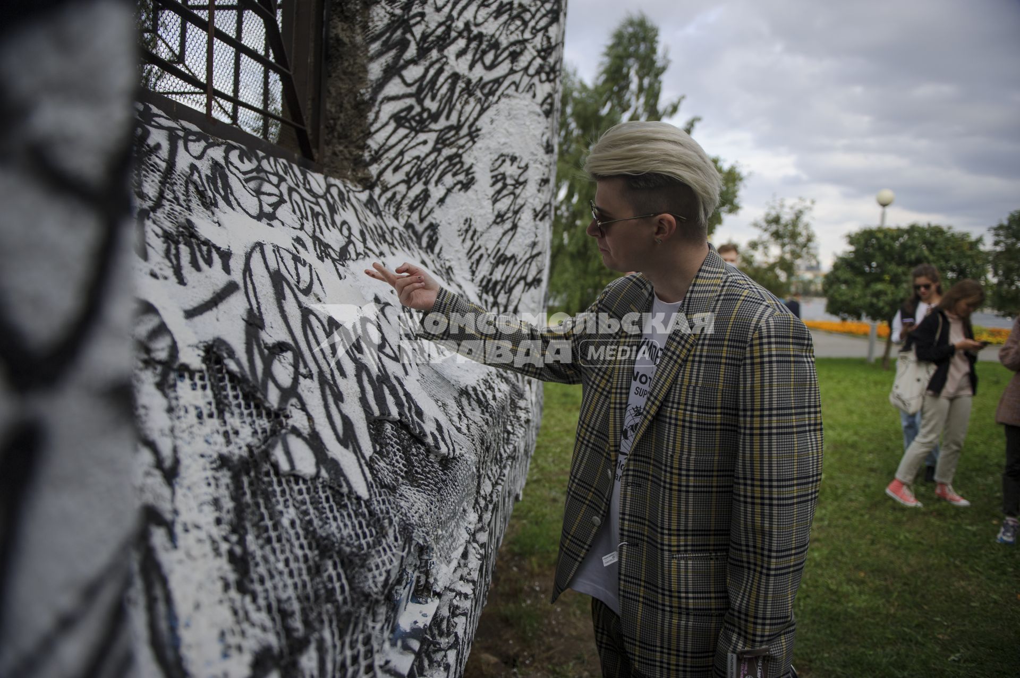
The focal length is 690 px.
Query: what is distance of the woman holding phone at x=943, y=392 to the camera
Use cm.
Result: 494.2 centimeters
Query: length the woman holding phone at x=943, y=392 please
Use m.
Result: 1.653 meters
